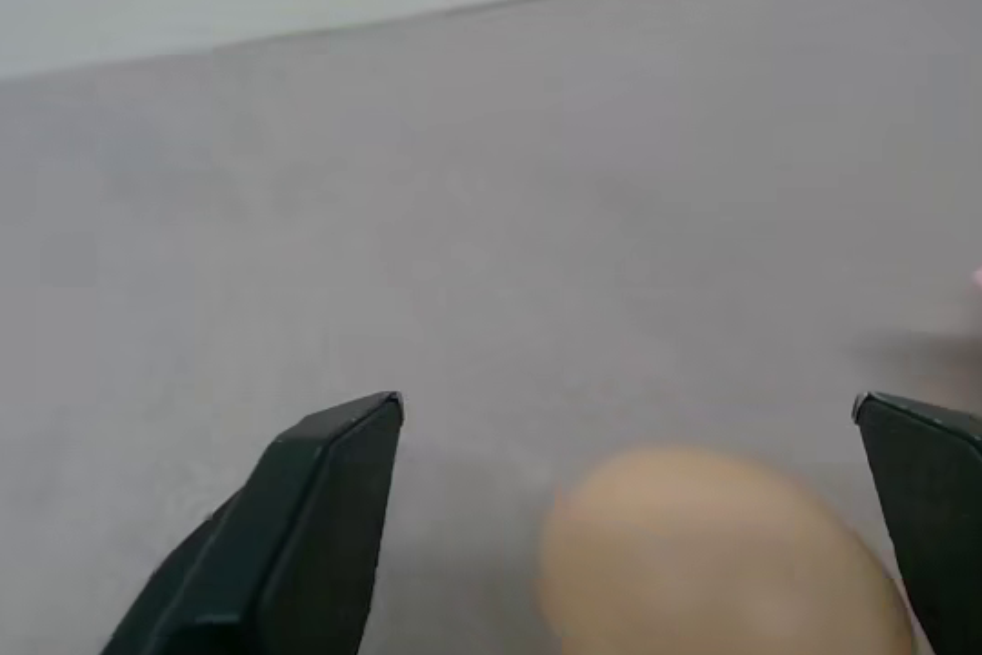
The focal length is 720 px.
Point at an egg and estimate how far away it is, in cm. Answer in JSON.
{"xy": [733, 630], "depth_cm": 7.8}
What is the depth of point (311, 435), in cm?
7.6
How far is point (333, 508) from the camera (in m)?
0.073
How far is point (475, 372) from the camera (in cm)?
13.5
